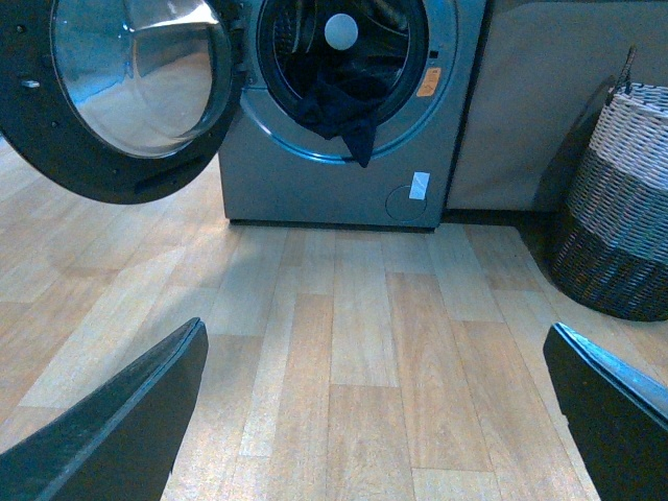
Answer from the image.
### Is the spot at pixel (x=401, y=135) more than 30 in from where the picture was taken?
Yes

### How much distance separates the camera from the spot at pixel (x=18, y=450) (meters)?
The spot at pixel (x=18, y=450) is at a depth of 0.062 m.

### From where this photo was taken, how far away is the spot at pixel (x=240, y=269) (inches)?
The camera sees the spot at pixel (x=240, y=269) at a depth of 41.5 in.

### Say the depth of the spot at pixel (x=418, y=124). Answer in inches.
The estimated depth of the spot at pixel (x=418, y=124) from the camera is 41.1 in.

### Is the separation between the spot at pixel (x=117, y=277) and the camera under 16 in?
No

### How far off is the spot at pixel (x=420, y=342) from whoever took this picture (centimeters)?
From the lens, the spot at pixel (x=420, y=342) is about 88.0 cm away.

